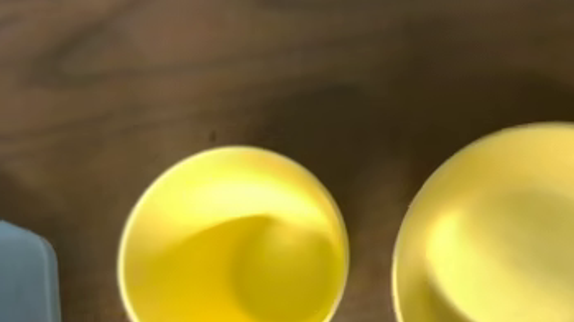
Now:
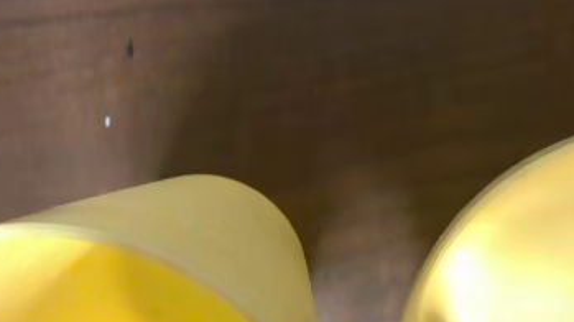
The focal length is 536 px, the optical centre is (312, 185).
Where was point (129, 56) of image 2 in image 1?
[212, 140]
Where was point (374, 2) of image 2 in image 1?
[360, 91]
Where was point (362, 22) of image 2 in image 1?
[355, 103]
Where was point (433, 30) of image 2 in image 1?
[399, 103]
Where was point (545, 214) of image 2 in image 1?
[484, 206]
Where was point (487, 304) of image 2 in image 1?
[455, 270]
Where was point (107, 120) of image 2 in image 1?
hidden
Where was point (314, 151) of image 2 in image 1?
[333, 185]
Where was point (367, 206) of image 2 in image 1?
[370, 215]
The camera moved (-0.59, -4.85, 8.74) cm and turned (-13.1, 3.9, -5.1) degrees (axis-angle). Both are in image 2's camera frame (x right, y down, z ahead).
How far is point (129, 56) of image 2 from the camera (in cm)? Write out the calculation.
In image 1: (212, 140)
Lens distortion: small
Corrected for the turn = (212, 140) rotated by (13.1, -3.9, 5.1) degrees = (178, -1)
Parallax in y = -1 - 56 = -57 px
Pixels from centre = -1 - 185 = -186 px
Depth = (focal length * move down - pixels from centre * move ahead) / parallax = (536 * (-4.85) - (-186) * 8.74) / (-57) = (-2599.6 - (-1625.64)) / (-57) = -973.96 / (-57) = 17.1 cm
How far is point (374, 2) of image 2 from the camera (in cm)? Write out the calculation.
In image 1: (360, 91)
Lens distortion: small
Corrected for the turn = (360, 91) rotated by (13.1, -3.9, 5.1) degrees = (340, -39)
Parallax in y = -39 - 2 = -41 px
Pixels from centre = -39 - 185 = -224 px
Depth = (focal length * move down - pixels from centre * move ahead) / parallax = (536 * (-4.85) - (-224) * 8.74) / (-41) = (-2599.6 - (-1957.76)) / (-41) = -641.84 / (-41) = 15.7 cm
